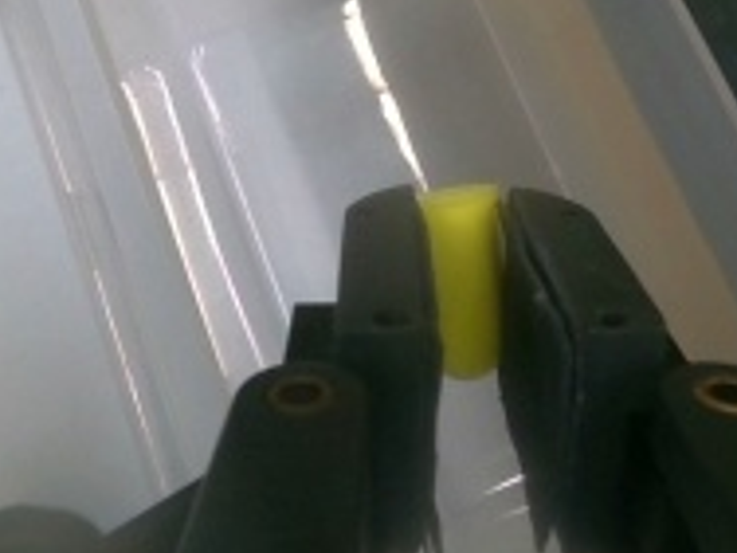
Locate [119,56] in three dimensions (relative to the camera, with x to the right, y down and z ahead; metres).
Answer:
(-0.061, -0.054, 0.206)

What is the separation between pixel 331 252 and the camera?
0.198 meters

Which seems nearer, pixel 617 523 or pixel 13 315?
pixel 617 523

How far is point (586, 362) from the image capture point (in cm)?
7.2

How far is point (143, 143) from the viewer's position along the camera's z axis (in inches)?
7.94

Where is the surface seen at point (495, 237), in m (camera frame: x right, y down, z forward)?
(0.014, -0.004, 0.093)

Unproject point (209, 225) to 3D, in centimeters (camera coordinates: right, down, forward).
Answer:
(-3.7, -1.2, 19.9)

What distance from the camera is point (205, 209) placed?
0.655 ft

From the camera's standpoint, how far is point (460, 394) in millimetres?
193

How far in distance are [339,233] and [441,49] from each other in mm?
52

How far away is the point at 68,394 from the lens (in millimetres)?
193

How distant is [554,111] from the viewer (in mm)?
200

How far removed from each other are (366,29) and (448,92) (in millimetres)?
26

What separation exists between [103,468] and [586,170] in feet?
0.418

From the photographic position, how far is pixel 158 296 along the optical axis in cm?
19.7

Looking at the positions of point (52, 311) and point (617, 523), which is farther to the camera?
point (52, 311)

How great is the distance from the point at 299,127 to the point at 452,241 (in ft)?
0.386

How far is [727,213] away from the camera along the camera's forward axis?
15.2 cm

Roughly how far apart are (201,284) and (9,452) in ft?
0.181

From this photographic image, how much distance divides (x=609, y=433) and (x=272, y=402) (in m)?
0.029
